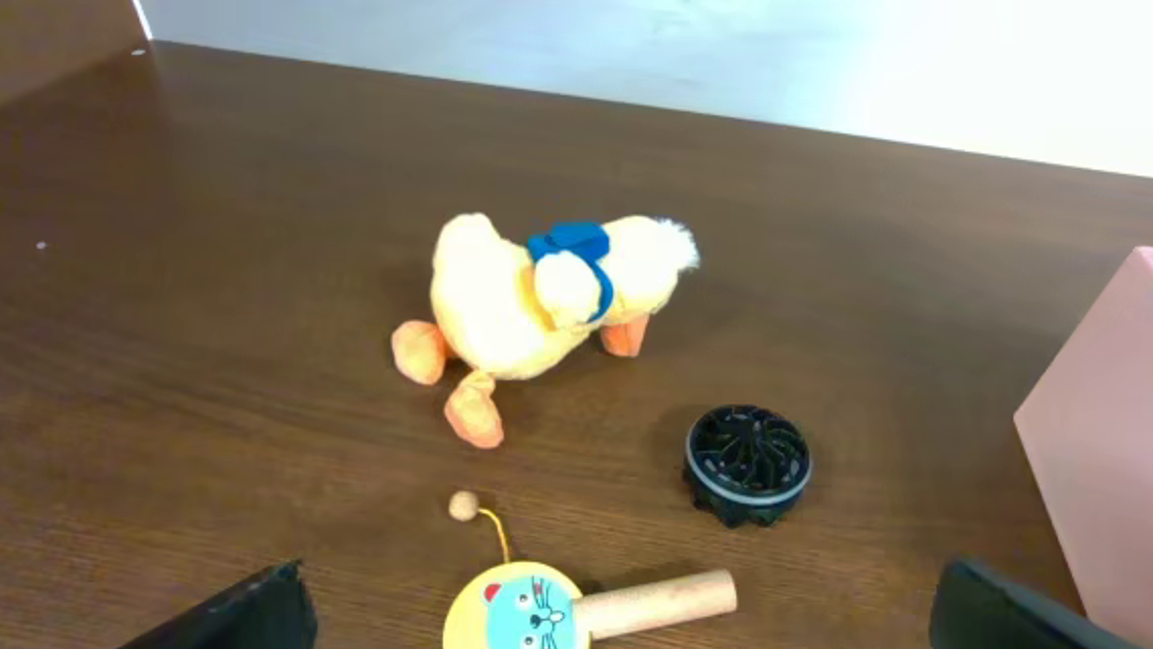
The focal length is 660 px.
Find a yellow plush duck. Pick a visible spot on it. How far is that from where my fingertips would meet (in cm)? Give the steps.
Where the fingertips would meet: at (621, 597), depth ≈ 9.5 cm
Yellow plush duck: at (524, 300), depth ≈ 28.0 cm
Ahead = object depth − fingertip depth = 28.0 − 9.5 = 18.5 cm
Right of the fingertips ≈ -4.3 cm
Down from the fingertips ≈ -6.1 cm
Distance = √(ahead² + right² + down²) = √(18.5² + (-4.3)² + (-6.1)²) = 19.9 cm
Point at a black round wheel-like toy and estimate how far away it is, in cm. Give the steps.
Location: (749, 464)
Edges: (686, 466), (810, 466)
Size in pixels = 810 − 686 = 124 px
Actual size ≈ 5.0 cm
Distance from the camera = focal length × actual size ÷ size in pixels = 660 × 5.0 ÷ 124 = 26.6 cm
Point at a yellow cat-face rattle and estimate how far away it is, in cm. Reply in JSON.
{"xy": [524, 623], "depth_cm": 22.1}
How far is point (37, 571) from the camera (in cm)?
23.4
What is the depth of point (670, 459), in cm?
29.4
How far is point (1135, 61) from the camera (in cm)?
50.2
